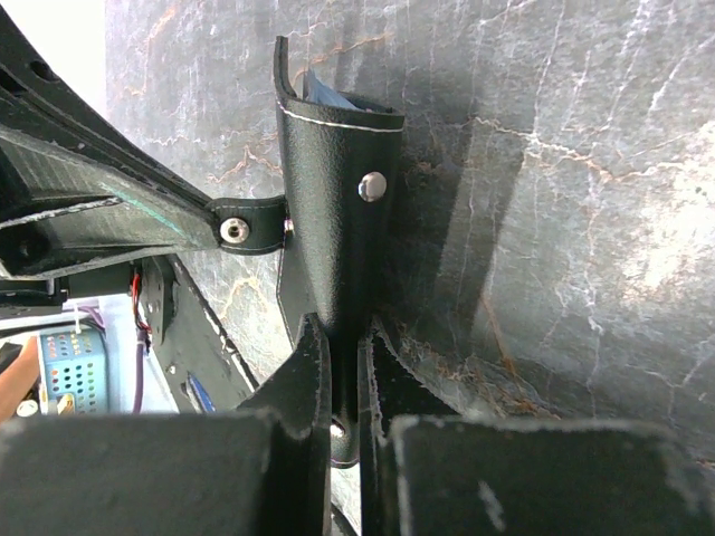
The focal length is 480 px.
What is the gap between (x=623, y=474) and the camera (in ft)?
0.104

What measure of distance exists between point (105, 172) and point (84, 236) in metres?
0.036

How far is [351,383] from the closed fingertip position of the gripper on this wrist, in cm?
5.8

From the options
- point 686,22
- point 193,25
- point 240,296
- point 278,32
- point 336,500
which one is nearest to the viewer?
point 336,500

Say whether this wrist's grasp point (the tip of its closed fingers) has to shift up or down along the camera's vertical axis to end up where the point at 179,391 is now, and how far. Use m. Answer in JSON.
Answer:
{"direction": "down", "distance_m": 0.078}

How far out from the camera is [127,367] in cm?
59.7

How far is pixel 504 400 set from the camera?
122 millimetres

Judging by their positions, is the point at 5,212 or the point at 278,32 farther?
the point at 278,32

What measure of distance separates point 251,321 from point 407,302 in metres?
0.128

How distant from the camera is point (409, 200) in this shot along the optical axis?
144 mm

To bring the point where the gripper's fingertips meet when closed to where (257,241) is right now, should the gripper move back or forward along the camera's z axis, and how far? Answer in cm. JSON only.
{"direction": "forward", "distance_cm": 2.6}

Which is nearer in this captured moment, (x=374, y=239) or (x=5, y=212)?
(x=374, y=239)

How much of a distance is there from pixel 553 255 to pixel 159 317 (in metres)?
0.357

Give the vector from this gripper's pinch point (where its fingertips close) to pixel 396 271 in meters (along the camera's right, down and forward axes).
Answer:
(0.015, -0.016, 0.003)

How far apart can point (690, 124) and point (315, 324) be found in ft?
0.294

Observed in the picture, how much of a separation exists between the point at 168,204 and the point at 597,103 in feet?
0.429

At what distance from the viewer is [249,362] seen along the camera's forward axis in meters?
0.262

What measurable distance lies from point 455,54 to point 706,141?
65mm

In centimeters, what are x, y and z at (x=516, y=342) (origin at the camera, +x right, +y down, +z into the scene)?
(3.9, 1.8, 11.7)

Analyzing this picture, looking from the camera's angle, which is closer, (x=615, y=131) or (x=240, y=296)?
(x=615, y=131)

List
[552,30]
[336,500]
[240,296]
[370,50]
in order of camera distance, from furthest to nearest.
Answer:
[240,296] > [370,50] > [552,30] > [336,500]

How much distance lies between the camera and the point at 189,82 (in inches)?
12.00

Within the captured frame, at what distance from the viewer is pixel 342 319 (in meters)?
0.118

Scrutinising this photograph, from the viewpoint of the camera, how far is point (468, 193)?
0.411 ft

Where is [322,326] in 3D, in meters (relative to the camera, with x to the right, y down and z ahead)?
(-0.009, 0.015, 0.122)

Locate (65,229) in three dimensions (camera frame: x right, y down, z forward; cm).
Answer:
(-10.9, -1.4, 17.8)

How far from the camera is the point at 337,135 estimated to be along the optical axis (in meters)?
0.099
